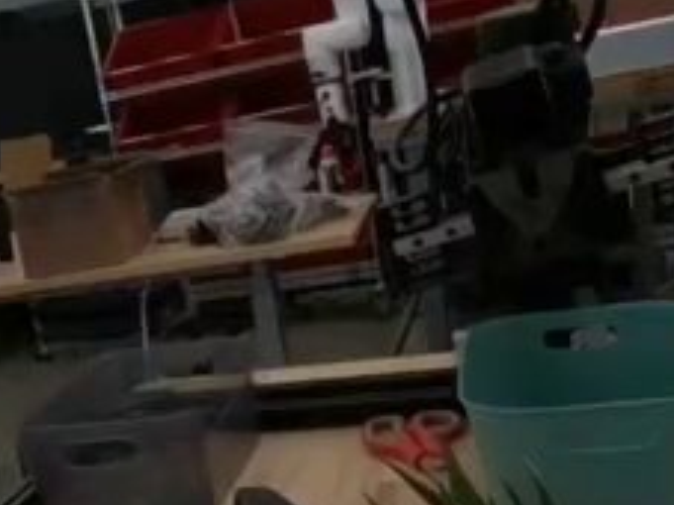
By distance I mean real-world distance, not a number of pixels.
Let me check the distance from pixel column 301, row 256 to pixel column 562, row 179. 1.74 meters
How far is pixel column 301, row 256 from where the picture was taken? 2.30 meters
What's the depth to pixel column 57, row 337? 4.15 meters
Which is further off, pixel column 188, row 141 or pixel column 212, row 253? Pixel column 188, row 141
Tell me the distance between the camera and pixel column 518, row 215. 0.57 meters
What is the depth value of pixel column 562, row 179? 0.57 meters
Let me know the depth of pixel column 354, row 203. 2.52 meters
How far is it from pixel column 57, row 337 over to pixel column 212, row 253? 2.06 meters
